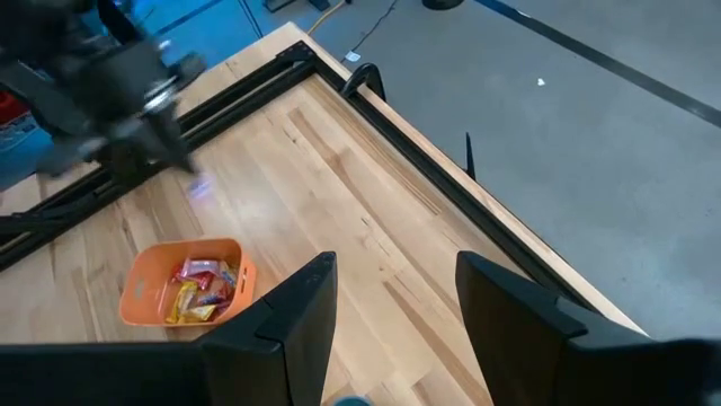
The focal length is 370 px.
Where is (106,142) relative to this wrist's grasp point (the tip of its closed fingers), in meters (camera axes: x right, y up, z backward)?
(-0.233, 0.070, -0.200)

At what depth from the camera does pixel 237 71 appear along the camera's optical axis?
0.717 m

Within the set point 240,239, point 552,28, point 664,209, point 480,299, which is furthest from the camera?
point 552,28

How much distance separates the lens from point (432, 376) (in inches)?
15.49

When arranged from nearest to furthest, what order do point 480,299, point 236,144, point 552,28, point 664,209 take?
point 480,299 < point 236,144 < point 664,209 < point 552,28

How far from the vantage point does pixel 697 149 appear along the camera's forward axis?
1.403 meters

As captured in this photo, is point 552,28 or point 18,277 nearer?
point 18,277

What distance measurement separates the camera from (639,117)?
4.973 ft

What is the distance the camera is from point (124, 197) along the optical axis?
611 millimetres

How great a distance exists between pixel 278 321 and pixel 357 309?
1.299ft

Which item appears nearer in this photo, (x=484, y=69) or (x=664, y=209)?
(x=664, y=209)

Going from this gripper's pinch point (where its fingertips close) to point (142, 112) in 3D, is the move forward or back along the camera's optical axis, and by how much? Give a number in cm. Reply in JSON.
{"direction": "forward", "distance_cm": 20.7}

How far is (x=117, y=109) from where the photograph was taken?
1.001 feet

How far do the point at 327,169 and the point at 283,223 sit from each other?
106mm

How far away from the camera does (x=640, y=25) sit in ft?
5.792

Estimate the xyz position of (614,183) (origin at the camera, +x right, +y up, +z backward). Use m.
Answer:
(0.951, 0.076, -1.399)

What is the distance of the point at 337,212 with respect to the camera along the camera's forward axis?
518 millimetres

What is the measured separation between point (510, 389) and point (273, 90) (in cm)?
65.9

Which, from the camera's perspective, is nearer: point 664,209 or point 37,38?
point 37,38

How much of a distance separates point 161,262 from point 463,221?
407 mm

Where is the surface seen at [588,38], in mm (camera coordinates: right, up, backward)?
(1086, 806, -1782)

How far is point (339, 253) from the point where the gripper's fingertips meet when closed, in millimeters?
383

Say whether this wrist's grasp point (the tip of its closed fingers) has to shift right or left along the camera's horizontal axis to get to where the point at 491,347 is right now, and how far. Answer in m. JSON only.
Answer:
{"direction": "right", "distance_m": 0.018}

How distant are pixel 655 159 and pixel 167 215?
5.499 ft

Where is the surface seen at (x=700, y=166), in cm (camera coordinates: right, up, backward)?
(125.5, 13.8, -136.9)

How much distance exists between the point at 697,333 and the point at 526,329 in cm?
148.3

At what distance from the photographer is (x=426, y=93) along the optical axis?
1.791 m
